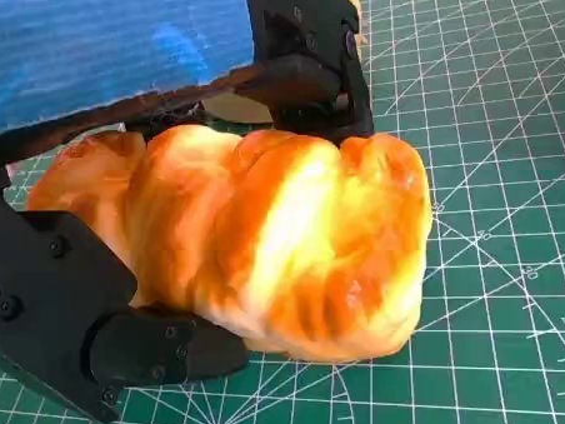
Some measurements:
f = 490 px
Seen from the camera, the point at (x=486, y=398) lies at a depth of 11.9 cm.
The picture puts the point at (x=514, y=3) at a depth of 21.6 cm.
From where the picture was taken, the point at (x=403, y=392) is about 12.3 cm away.
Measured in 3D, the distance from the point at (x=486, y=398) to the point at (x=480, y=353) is 1.1 cm.
